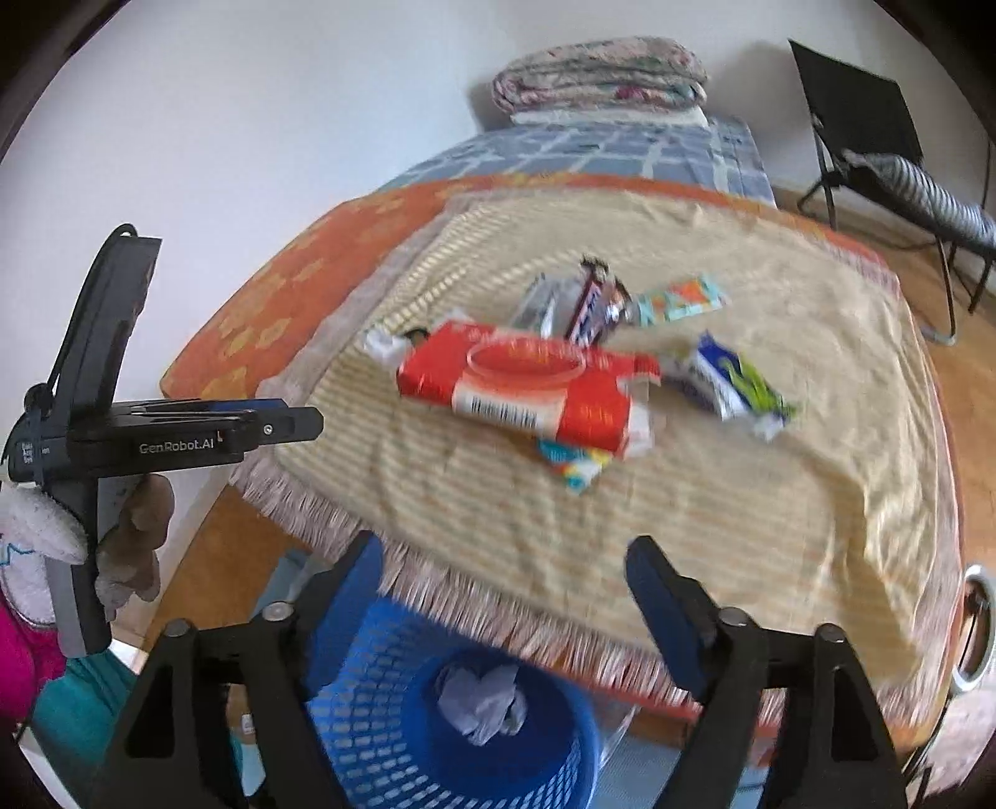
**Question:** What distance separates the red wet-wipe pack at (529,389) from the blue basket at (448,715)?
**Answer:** ~39.5 centimeters

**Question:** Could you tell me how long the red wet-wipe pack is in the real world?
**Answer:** ~15.2 centimeters

